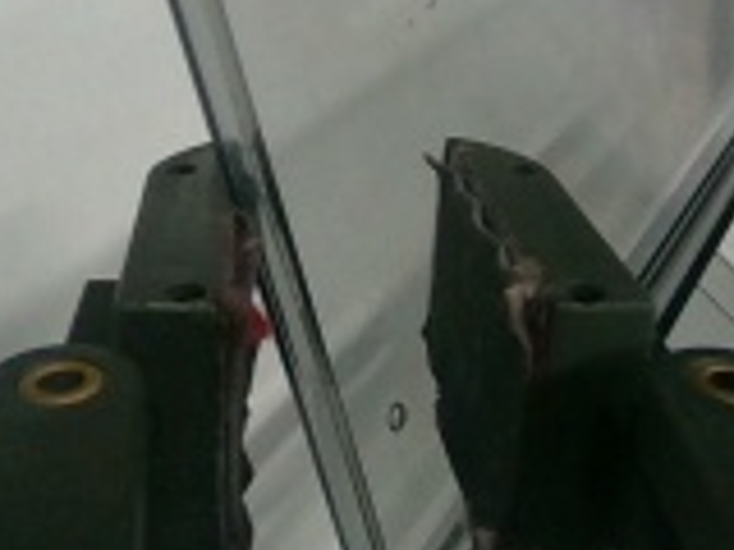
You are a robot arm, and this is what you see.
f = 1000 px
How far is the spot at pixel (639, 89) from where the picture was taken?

About 17.9 cm

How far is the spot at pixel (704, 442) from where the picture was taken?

About 6.8 cm

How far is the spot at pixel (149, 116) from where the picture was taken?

About 18.4 cm

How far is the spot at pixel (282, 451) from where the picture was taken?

About 16.3 cm

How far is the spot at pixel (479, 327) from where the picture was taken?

About 8.5 cm

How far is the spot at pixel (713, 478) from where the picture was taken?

About 6.4 cm

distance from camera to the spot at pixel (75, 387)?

About 6.7 cm

